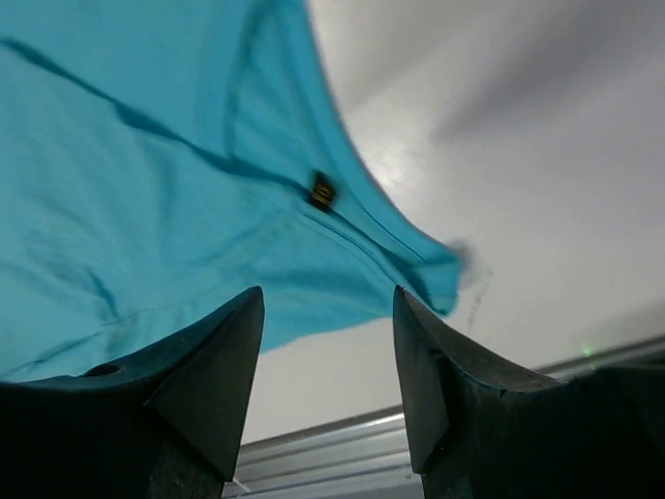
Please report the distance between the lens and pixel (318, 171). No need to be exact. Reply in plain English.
I'd estimate 218 millimeters.
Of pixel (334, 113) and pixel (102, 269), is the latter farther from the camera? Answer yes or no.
yes
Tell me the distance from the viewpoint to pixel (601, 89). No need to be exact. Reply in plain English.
Somewhere near 168 millimeters.
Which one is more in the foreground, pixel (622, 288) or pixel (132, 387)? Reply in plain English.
Pixel (132, 387), I think.
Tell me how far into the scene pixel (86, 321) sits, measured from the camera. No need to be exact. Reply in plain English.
The depth is 353 millimeters.
